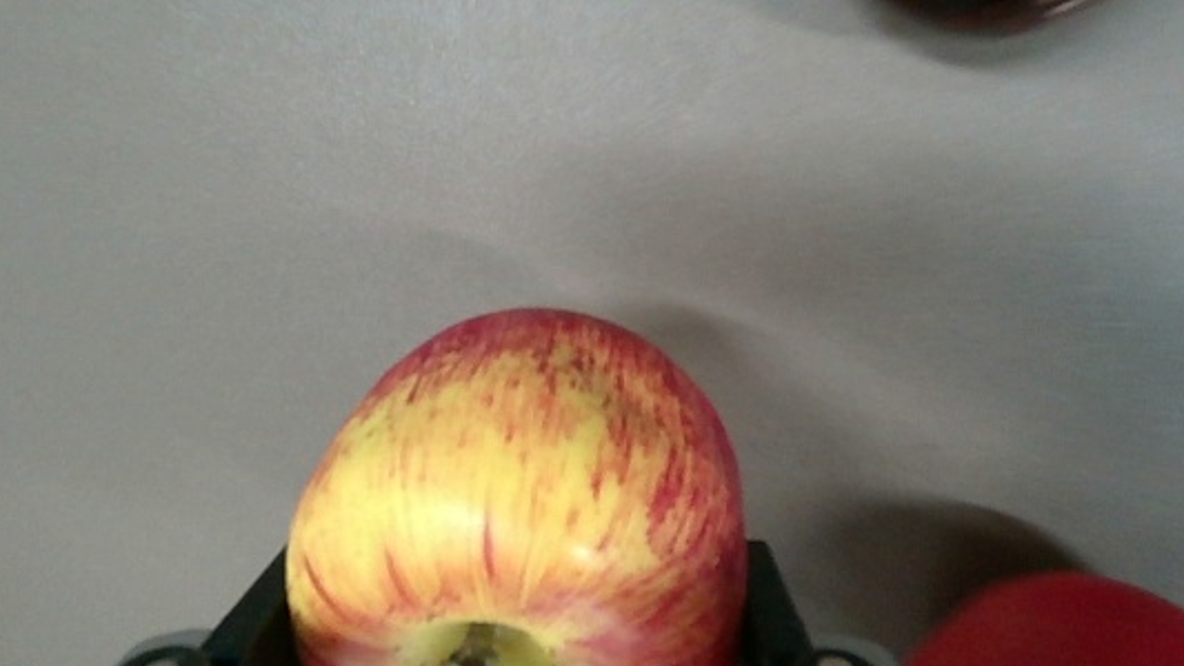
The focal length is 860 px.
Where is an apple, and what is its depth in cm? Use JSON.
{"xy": [516, 551], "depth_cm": 11.2}
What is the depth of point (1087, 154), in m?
0.178
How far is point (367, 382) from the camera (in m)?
0.217
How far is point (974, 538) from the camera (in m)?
0.192
